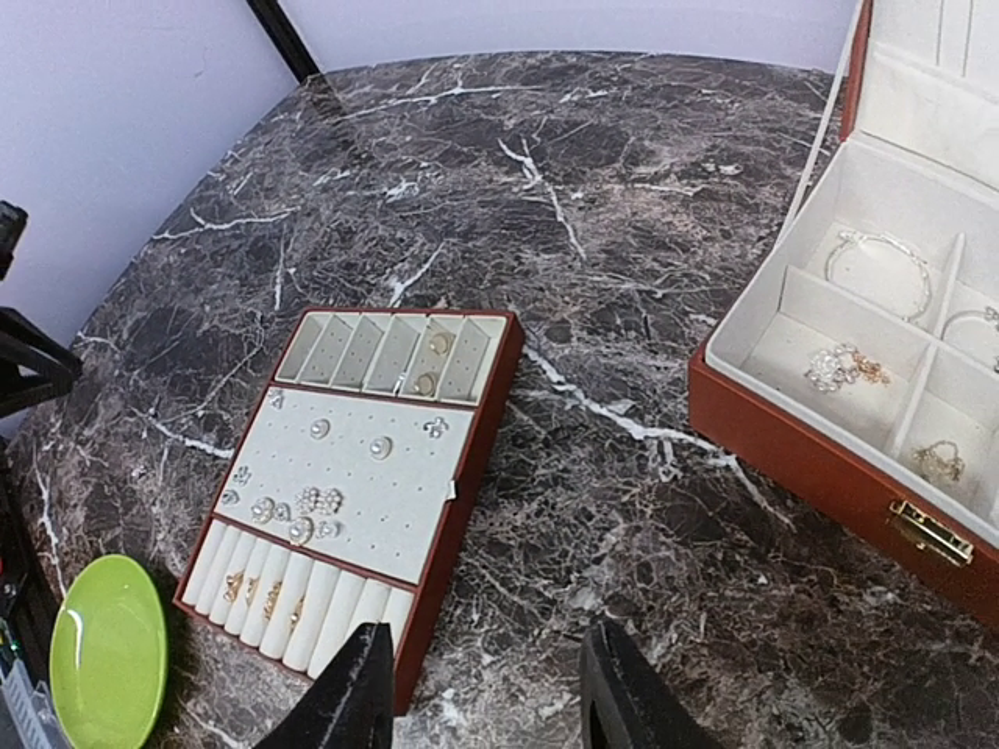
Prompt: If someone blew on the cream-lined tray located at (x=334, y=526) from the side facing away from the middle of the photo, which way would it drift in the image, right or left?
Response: right

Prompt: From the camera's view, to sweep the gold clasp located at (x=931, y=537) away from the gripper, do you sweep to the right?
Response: yes

